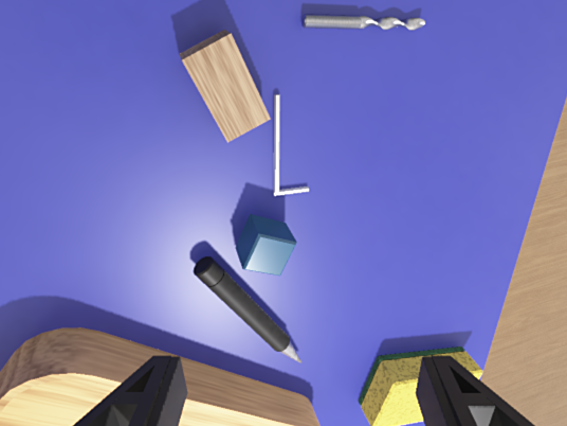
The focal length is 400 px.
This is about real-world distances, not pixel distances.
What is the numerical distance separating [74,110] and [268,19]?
110 mm

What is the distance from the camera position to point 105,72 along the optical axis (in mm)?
200

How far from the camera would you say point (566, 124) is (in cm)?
127.7

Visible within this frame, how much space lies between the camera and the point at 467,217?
32.7 cm

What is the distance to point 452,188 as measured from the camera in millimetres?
306

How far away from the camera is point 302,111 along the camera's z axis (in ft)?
0.787

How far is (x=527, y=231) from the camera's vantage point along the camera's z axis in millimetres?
1487

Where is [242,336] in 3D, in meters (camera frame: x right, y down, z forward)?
(-0.033, 0.101, 0.318)

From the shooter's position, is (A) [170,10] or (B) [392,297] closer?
(A) [170,10]

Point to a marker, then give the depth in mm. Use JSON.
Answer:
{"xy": [243, 305], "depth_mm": 281}

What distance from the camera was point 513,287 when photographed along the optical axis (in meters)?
1.645

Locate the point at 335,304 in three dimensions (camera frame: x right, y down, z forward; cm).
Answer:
(4.4, 7.8, 33.2)

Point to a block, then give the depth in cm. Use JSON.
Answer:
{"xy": [225, 85], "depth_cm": 20.2}

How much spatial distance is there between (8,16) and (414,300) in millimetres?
346

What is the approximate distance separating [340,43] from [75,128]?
0.495ft

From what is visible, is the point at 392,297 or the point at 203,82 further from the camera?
the point at 392,297

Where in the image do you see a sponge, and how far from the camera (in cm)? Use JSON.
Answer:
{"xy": [399, 384], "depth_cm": 36.0}

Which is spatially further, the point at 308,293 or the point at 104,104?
the point at 308,293

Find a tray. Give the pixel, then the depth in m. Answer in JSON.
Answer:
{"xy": [109, 364], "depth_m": 0.258}

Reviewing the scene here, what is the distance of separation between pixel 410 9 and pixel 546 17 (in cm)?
10.0

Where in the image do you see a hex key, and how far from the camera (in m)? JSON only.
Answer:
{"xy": [276, 152], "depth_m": 0.244}

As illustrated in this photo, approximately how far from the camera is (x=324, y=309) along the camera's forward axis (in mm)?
331
